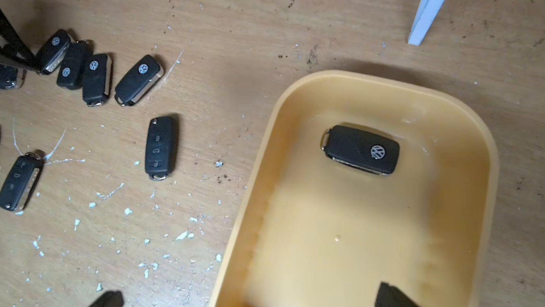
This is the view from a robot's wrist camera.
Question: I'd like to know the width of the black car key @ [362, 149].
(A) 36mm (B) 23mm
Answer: (A) 36mm

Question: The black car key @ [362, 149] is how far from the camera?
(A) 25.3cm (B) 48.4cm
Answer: (A) 25.3cm

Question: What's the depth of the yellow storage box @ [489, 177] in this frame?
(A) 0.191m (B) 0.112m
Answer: (A) 0.191m

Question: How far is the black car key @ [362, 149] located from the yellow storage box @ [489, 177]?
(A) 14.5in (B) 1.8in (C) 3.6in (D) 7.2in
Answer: (C) 3.6in

